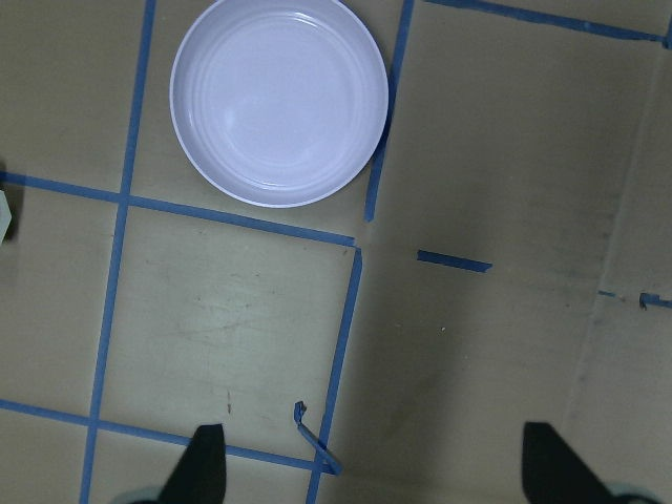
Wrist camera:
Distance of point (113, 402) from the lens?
51.1cm.
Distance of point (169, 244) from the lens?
48.9cm.
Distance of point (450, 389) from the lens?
49.9cm.
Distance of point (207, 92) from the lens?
46.2cm.
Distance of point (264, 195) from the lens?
46.4cm.
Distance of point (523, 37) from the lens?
45.6cm.
